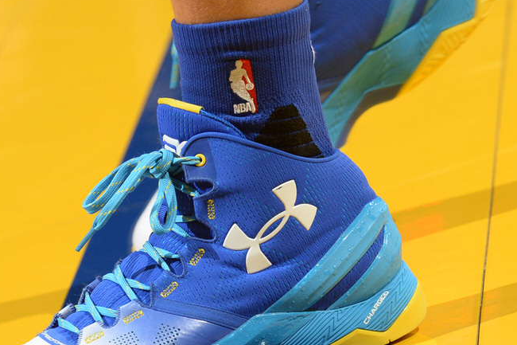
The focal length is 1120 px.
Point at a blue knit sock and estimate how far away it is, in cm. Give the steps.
Position in the image: (258, 79)
Endpoints: (173, 21), (332, 147)
Size in the image = sqrt((332 - 173)^2 + (147 - 21)^2) = 203 px
True size ≈ 12.4 cm
Depth = focal length * true size / size in the image = 1120 * 12.4 / 203 = 68.4 cm
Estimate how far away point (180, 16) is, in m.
0.681
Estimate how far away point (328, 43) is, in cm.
87.6
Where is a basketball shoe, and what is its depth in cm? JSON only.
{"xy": [202, 294], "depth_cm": 68.9}
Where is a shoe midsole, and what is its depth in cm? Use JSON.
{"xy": [257, 331], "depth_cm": 68.7}
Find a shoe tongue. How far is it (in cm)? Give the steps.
Position in the image: (140, 263)
Endpoints: (73, 344), (200, 107)
Size in the image = sqrt((200 - 73)^2 + (344 - 107)^2) = 269 px
True size ≈ 16.7 cm
Depth = focal length * true size / size in the image = 1120 * 16.7 / 269 = 69.5 cm
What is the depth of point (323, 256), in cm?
70.1
